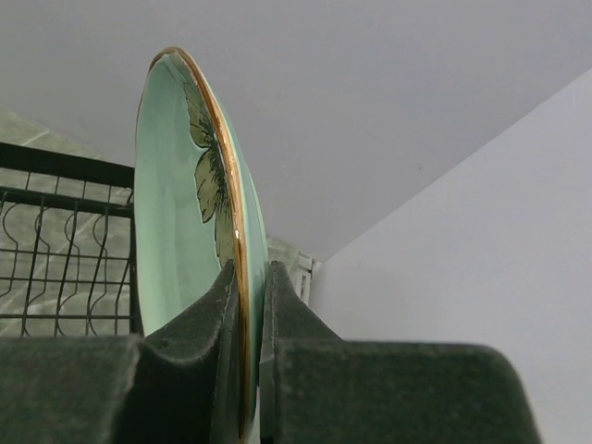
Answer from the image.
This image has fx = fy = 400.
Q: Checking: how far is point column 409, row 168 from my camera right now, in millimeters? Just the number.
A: 607
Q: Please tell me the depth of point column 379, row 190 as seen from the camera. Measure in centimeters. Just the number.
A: 64.6
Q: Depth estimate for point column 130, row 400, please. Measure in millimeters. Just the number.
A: 33
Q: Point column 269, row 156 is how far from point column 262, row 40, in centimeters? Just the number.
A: 18.2
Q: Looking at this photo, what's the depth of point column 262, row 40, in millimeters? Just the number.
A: 479
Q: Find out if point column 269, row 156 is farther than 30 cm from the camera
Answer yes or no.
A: Yes.
